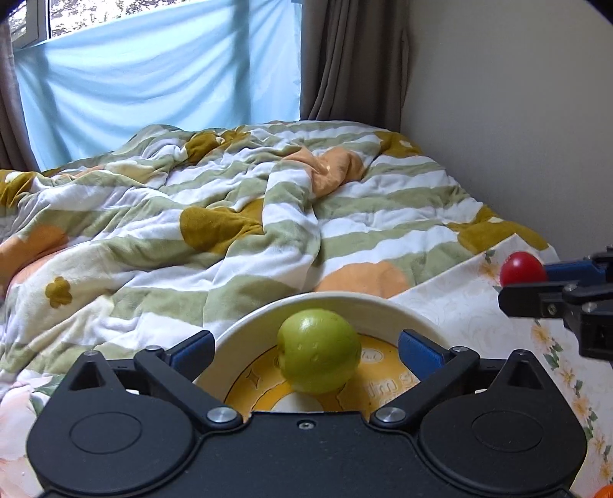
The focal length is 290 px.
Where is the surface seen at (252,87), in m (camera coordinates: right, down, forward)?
(-0.238, -0.797, 1.067)

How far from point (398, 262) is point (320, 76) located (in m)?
0.957

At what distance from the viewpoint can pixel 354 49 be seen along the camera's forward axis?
0.912m

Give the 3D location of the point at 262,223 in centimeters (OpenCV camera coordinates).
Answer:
(-8.0, -8.1, 51.7)

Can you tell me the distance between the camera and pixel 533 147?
56.0 cm

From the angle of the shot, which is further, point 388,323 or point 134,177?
point 134,177

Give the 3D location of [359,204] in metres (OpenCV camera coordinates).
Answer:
(0.126, -0.150, 0.664)

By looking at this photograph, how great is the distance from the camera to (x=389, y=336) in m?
0.202

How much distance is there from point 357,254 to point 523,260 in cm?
40.3

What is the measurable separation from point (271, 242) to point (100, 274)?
340mm

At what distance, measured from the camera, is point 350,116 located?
1147 millimetres

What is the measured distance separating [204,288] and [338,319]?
0.355 m

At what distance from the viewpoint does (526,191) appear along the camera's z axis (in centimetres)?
63.6

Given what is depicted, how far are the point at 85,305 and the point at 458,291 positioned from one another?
0.596 m

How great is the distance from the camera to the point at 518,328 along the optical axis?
0.223m

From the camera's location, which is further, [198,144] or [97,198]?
[198,144]

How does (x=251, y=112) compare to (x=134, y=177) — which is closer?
(x=134, y=177)

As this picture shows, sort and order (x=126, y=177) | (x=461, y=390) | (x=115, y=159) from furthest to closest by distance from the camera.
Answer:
(x=115, y=159), (x=126, y=177), (x=461, y=390)

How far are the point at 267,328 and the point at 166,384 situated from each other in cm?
12.2

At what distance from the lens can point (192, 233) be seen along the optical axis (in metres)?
0.506

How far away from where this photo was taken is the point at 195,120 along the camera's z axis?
1.068 metres

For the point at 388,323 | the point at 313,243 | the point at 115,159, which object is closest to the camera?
the point at 388,323

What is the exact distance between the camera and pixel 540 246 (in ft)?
1.412
